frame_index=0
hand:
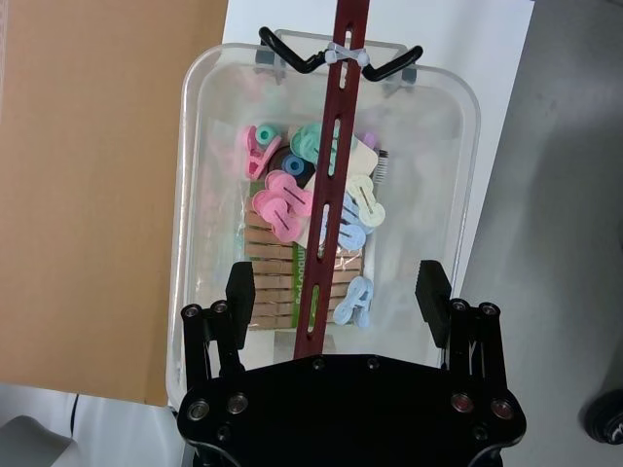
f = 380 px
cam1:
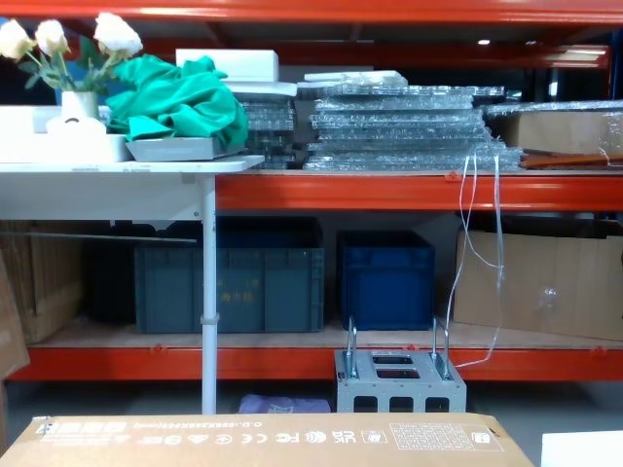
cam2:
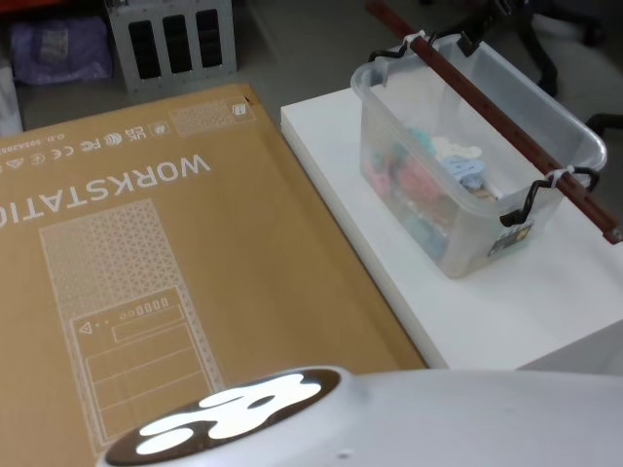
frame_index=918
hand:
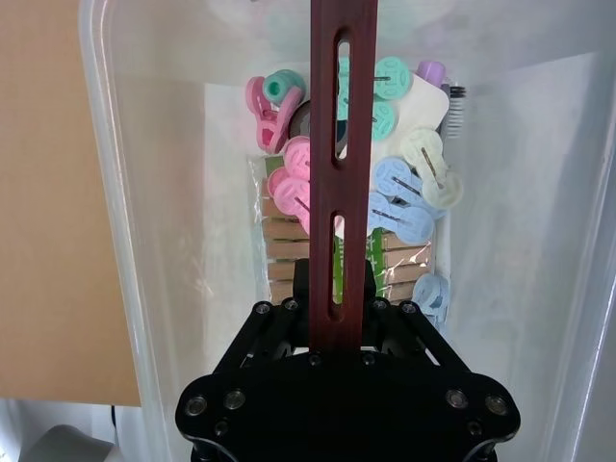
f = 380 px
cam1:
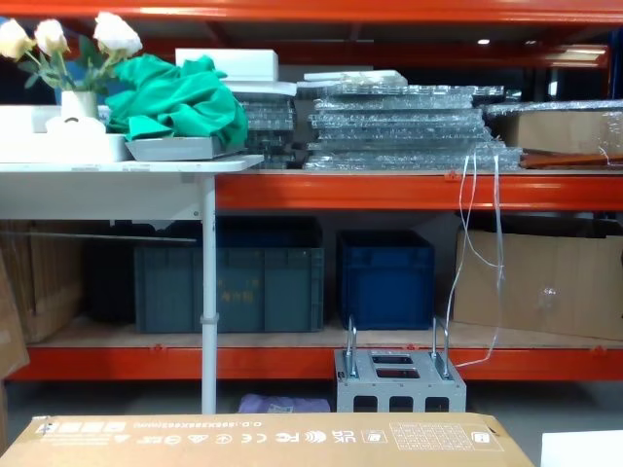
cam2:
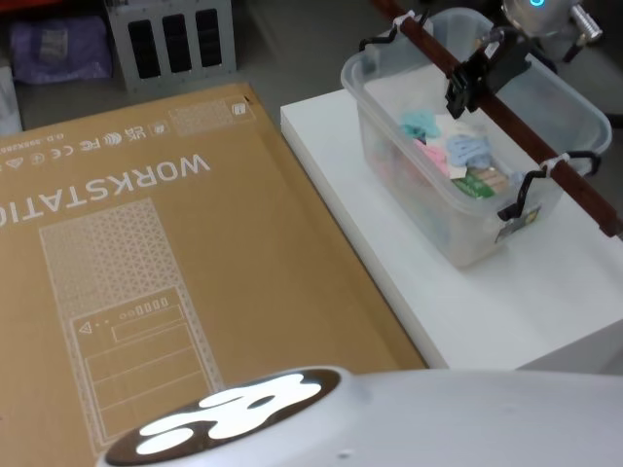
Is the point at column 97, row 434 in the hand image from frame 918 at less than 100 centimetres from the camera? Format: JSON {"answer": true}
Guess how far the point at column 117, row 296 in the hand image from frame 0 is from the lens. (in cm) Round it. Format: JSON {"answer_cm": 45}
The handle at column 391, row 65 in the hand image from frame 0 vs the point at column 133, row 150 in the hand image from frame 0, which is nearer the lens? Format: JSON {"answer": "handle at column 391, row 65 in the hand image from frame 0"}
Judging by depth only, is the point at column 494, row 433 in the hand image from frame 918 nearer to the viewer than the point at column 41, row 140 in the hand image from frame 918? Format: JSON {"answer": true}
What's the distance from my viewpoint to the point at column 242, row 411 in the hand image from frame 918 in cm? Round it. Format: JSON {"answer_cm": 11}
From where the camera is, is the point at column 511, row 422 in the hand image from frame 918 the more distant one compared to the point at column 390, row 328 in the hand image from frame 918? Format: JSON {"answer": false}
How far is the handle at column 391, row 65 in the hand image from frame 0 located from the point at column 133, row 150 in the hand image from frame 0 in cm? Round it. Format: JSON {"answer_cm": 32}
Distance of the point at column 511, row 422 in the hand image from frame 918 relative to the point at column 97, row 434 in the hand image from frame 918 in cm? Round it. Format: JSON {"answer_cm": 68}
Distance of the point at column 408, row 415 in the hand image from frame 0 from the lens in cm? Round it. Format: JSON {"answer_cm": 11}
